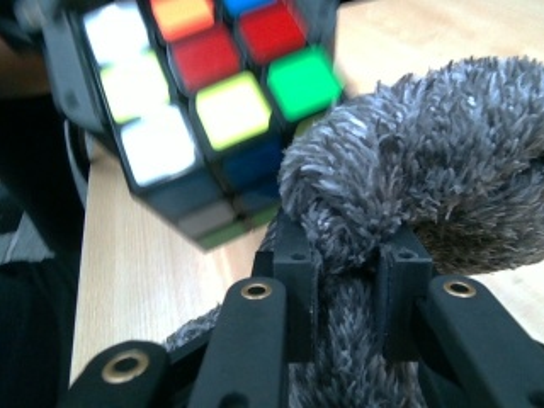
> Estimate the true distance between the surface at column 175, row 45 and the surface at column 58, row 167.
approx. 16 inches
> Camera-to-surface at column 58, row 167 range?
approx. 18 inches
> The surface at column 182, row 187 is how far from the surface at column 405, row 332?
approx. 2 inches
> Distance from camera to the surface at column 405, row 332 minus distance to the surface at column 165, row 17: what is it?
approx. -1 inch
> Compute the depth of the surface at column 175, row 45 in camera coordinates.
approx. 4 inches
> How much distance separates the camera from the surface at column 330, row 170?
approx. 3 inches
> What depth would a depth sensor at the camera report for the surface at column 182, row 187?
approx. 4 inches
